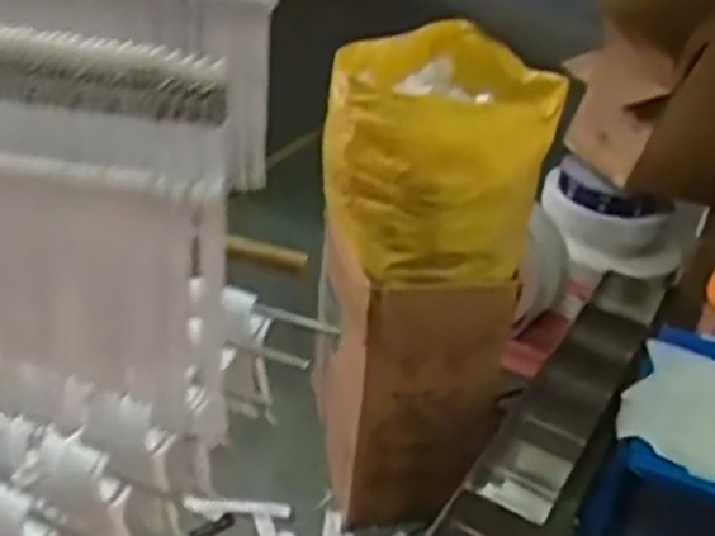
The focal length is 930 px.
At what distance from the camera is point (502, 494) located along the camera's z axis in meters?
1.48

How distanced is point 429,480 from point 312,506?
0.27 meters

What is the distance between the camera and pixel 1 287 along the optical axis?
6.75 inches

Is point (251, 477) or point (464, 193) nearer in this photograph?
point (464, 193)

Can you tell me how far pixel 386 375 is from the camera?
1.56 meters

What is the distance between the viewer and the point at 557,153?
93.60 inches

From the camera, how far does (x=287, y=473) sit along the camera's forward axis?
1817 millimetres

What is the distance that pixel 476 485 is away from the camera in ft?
4.76

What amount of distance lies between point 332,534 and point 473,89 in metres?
0.88

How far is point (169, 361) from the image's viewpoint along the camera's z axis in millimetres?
175

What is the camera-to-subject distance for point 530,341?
2.10 meters

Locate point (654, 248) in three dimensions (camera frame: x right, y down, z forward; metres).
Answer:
(0.779, -0.050, 2.406)

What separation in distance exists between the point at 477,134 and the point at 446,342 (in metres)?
0.41

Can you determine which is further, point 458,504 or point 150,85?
point 458,504

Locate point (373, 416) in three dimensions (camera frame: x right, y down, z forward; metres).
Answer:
(0.028, 0.259, 1.617)

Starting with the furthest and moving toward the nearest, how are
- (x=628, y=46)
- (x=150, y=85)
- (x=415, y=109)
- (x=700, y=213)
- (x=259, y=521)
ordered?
(x=700, y=213), (x=628, y=46), (x=259, y=521), (x=415, y=109), (x=150, y=85)

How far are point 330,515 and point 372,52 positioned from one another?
862 millimetres

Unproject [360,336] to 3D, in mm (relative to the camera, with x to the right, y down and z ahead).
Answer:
(6, 113, 1535)

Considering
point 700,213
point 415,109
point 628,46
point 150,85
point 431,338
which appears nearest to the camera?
point 150,85

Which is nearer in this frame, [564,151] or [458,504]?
[458,504]

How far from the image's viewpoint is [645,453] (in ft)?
4.65

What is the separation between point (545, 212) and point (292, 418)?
0.87 m

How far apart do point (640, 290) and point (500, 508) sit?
0.79 m
